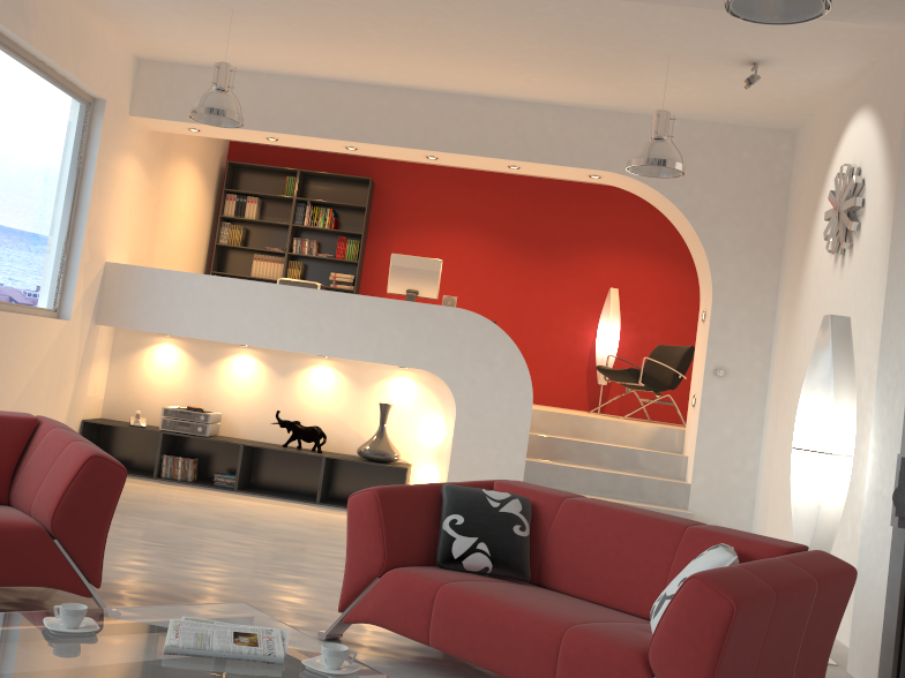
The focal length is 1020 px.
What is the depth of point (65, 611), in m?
2.970
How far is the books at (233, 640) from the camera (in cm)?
306.2
